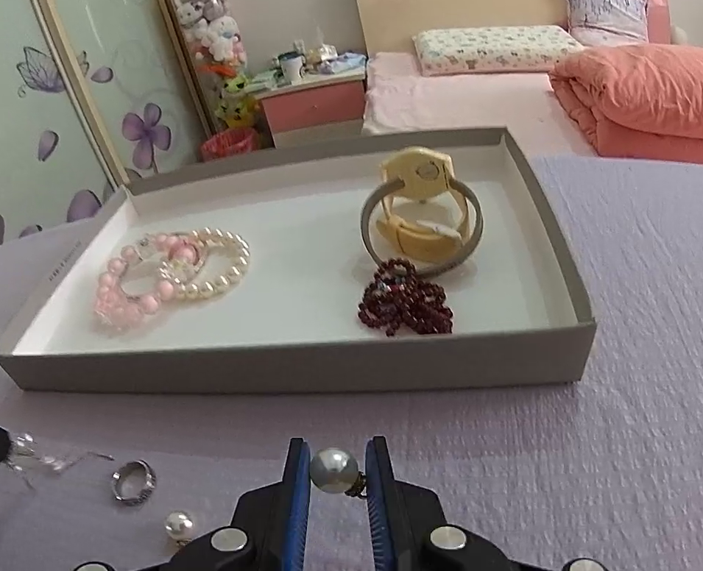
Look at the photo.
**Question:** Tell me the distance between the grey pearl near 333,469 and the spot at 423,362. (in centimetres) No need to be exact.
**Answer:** 7 centimetres

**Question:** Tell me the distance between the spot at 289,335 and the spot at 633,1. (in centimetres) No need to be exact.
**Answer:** 224 centimetres

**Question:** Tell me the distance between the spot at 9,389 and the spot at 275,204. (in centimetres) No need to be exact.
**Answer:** 24 centimetres

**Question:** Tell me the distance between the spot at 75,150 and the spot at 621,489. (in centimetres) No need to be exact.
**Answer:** 164 centimetres

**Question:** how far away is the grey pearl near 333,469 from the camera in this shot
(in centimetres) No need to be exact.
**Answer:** 12 centimetres

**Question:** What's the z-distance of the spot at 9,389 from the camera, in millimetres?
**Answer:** 241 millimetres

